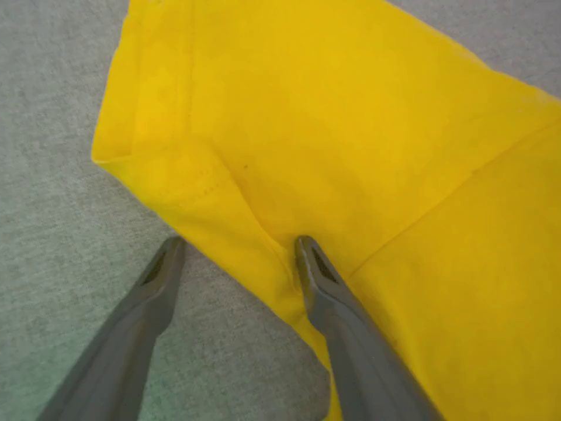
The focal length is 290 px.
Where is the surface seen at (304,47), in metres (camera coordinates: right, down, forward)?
(0.010, -0.067, 0.117)

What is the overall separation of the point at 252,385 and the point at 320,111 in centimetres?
10.2

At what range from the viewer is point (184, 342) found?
0.089 m

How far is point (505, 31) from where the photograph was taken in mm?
164

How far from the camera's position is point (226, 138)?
0.349ft

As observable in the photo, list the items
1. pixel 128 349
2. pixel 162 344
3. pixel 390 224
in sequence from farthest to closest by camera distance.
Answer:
pixel 390 224
pixel 162 344
pixel 128 349

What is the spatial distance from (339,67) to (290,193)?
0.187 feet

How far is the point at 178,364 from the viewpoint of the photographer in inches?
3.45

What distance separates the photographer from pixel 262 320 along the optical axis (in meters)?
0.097

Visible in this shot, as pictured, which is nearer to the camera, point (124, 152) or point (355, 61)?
point (124, 152)

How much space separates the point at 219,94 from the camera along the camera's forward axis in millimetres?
107

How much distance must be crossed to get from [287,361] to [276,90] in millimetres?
99

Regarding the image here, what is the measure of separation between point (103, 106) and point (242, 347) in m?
0.097

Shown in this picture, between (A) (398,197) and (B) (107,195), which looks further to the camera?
(A) (398,197)

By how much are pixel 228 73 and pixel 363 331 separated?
0.099 metres

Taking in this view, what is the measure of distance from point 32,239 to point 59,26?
0.277 feet

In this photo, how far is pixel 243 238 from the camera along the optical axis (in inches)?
3.84

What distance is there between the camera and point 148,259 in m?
0.091

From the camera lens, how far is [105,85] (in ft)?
0.324

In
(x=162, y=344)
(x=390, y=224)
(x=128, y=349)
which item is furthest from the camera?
(x=390, y=224)

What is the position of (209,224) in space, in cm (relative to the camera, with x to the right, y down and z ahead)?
(-2.4, 0.5, 9.5)

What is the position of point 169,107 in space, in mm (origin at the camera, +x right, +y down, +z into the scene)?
(-41, -38, 102)

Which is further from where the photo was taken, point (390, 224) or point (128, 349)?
point (390, 224)
